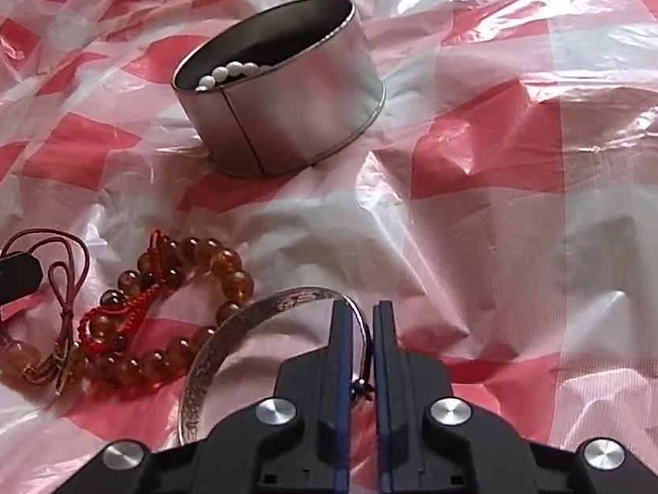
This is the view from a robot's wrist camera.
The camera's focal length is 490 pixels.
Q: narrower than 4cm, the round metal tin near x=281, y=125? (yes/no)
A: No
